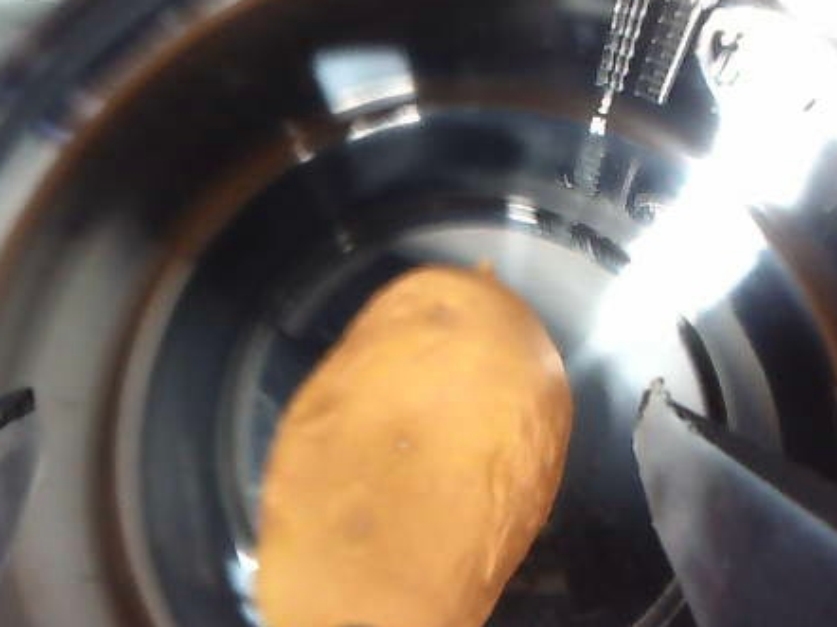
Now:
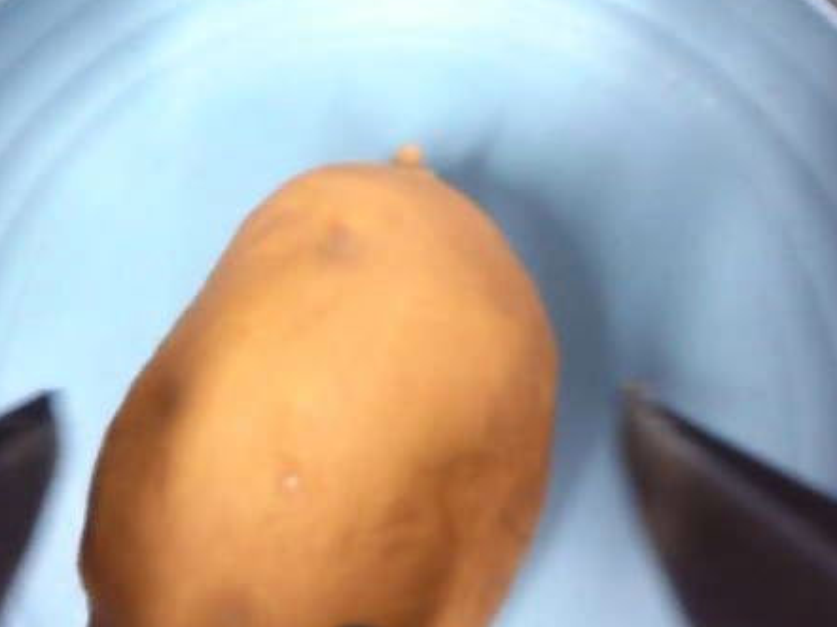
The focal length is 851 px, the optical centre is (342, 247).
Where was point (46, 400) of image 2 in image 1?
on the gripper
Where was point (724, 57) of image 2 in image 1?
out of view
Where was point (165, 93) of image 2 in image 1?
out of view
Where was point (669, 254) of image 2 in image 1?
out of view
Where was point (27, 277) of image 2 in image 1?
out of view
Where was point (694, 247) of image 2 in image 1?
out of view
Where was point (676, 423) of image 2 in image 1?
on the gripper
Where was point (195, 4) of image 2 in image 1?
out of view
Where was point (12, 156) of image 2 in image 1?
out of view
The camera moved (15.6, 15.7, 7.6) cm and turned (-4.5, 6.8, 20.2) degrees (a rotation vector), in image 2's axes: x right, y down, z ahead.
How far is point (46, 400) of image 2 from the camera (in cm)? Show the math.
Same point in image 1: it moves with the camera, so can't triangulate
Depth ≈ 12.6 cm
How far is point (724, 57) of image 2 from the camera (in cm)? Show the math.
Same point in image 1: out of view, so can't triangulate
Depth ≈ 14.9 cm
